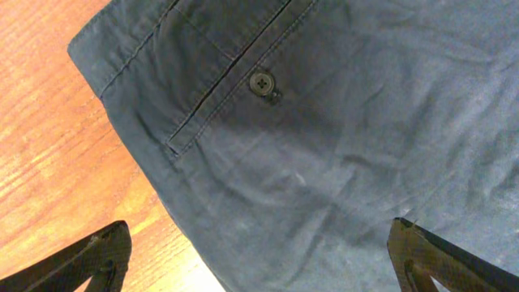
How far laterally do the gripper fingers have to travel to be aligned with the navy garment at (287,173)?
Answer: 0.019 m to the right
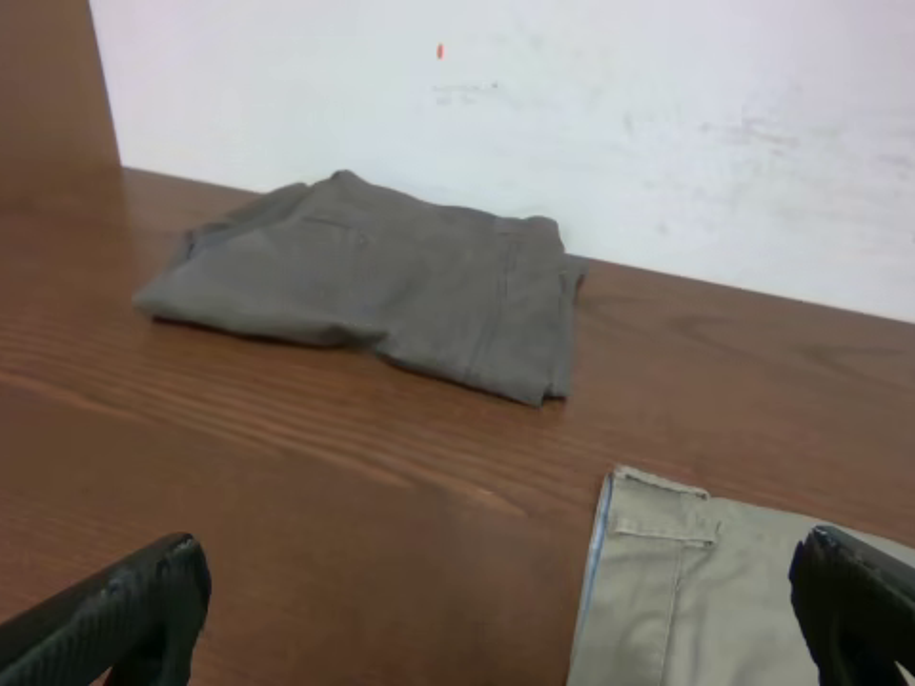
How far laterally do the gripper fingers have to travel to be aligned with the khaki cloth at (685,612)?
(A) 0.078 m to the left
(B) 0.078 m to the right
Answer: B
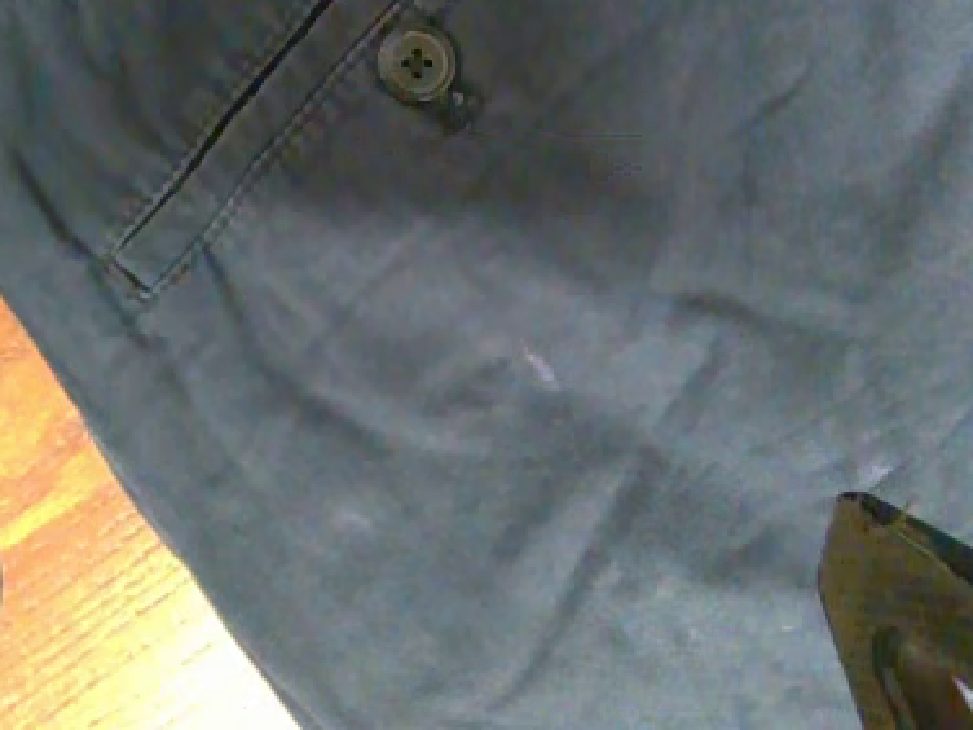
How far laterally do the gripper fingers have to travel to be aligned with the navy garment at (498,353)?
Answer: 0.019 m to the right
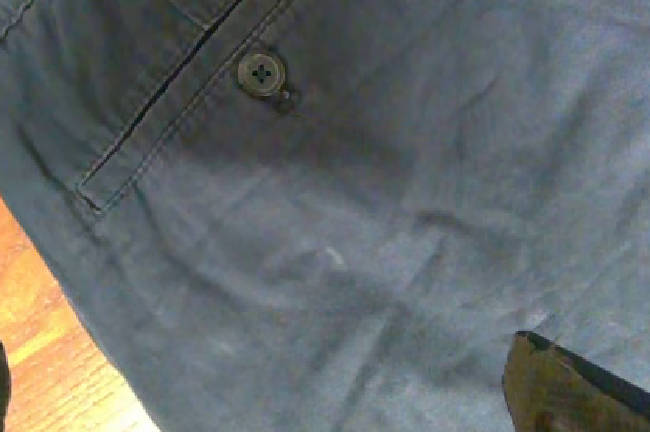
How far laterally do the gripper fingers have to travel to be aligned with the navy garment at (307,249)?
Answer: 0.018 m to the right
